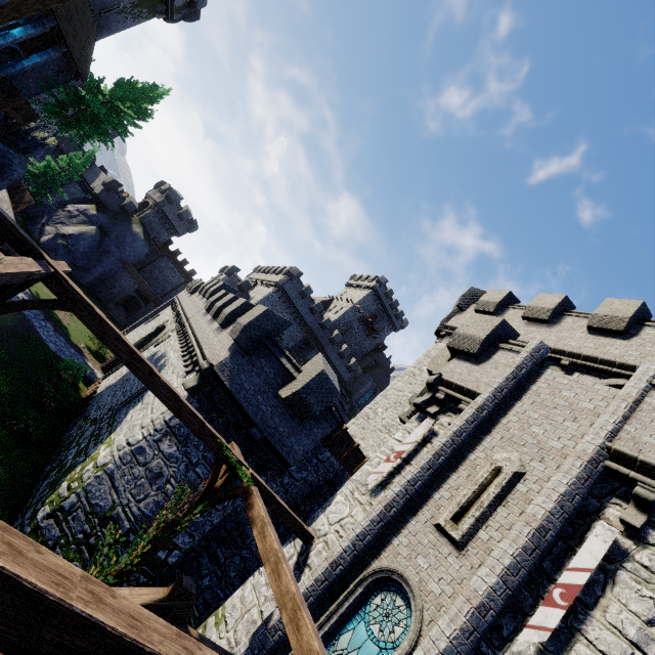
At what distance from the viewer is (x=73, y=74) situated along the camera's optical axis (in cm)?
2681

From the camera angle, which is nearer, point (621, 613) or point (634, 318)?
point (621, 613)

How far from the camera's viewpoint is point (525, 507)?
25.0ft

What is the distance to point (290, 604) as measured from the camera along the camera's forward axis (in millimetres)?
4961

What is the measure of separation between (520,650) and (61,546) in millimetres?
13323

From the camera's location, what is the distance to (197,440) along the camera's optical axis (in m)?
12.2

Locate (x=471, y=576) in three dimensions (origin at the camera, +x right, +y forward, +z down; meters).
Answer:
(3.11, 7.09, 5.40)

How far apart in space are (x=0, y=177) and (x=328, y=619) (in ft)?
118

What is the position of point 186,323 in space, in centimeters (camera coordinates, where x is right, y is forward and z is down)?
(-985, 2292, -25)

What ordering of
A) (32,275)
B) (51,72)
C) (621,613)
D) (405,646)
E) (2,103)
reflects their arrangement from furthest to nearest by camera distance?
1. (51,72)
2. (2,103)
3. (405,646)
4. (621,613)
5. (32,275)

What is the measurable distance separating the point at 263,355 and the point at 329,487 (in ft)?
22.2

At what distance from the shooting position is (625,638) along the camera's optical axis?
214 inches

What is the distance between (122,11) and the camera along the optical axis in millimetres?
29391

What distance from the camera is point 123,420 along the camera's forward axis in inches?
570

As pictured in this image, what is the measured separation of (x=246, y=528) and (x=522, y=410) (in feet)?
36.6

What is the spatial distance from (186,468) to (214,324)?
27.1ft

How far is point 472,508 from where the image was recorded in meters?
8.09

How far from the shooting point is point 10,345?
60.3ft

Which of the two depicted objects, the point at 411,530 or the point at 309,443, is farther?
the point at 309,443

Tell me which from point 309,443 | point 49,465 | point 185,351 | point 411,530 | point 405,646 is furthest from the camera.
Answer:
point 185,351

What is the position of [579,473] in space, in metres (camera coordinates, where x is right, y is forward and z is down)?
(5.51, 7.16, 3.19)

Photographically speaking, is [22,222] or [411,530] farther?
[22,222]

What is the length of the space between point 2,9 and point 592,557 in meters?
22.8
